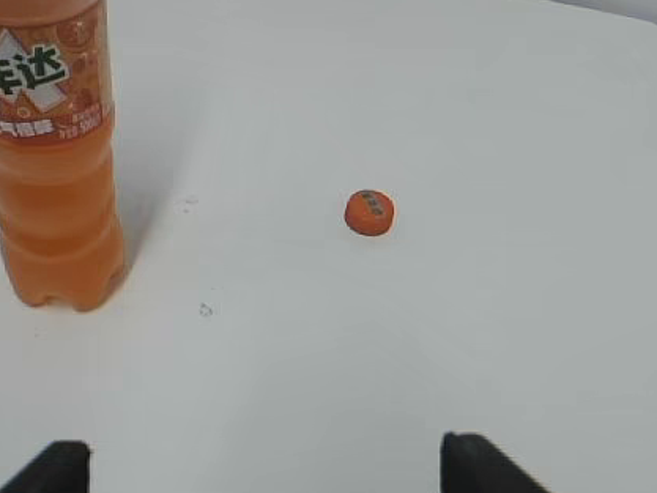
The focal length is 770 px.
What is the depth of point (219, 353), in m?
0.413
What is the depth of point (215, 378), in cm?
40.3
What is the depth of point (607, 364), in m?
0.439
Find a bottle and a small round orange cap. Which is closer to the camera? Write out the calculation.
Bottle: at (30, 54), depth ≈ 29.4 cm
Small round orange cap: at (371, 208), depth ≈ 47.1 cm
Comparison: 29.4 < 47.1
Answer: bottle
